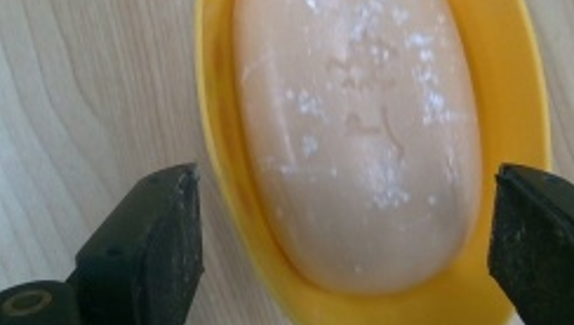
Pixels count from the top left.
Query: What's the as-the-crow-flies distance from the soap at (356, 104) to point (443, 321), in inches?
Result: 2.2 inches
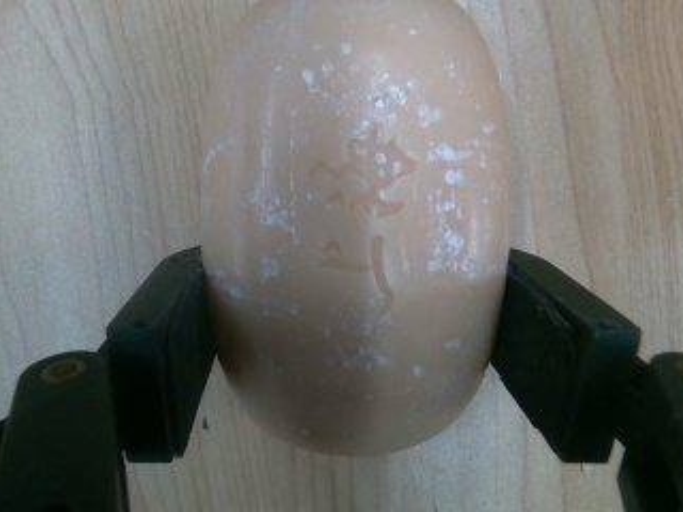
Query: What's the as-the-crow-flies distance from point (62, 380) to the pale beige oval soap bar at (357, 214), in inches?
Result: 1.9 inches
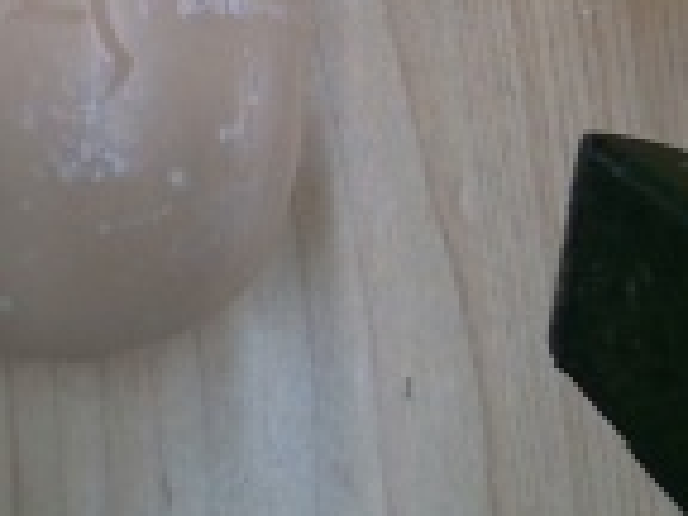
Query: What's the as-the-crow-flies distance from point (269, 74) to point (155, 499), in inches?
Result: 2.4 inches
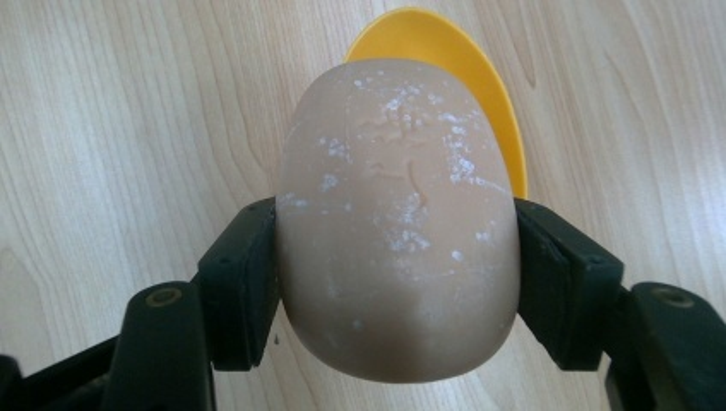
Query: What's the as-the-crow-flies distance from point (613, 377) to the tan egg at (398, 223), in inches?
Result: 1.9 inches
